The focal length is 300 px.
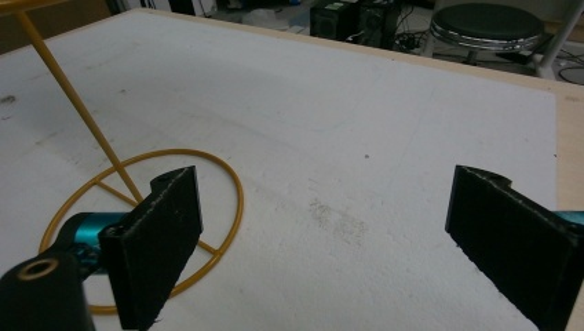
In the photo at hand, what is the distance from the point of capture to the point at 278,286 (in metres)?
0.20

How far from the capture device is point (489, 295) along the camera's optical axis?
0.19 m

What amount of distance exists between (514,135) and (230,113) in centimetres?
30.1

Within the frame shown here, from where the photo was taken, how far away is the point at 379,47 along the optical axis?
1.67 meters

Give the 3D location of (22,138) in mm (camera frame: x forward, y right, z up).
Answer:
(339, -307, 30)

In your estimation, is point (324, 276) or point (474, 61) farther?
point (474, 61)

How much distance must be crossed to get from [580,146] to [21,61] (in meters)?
0.78

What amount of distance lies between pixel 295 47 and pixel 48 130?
13.89 inches

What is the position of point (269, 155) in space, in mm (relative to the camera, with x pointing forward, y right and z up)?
(296, -22, 10)

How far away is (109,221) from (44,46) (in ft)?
0.46

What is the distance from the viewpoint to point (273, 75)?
0.41 m

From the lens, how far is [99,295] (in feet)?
0.67

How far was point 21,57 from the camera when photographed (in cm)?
51.2

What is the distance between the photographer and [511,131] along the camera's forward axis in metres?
0.30

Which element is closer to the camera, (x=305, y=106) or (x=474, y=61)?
(x=305, y=106)

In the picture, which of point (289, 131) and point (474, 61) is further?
point (474, 61)

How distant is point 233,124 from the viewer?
33.6 cm

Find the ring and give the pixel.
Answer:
(241, 193)
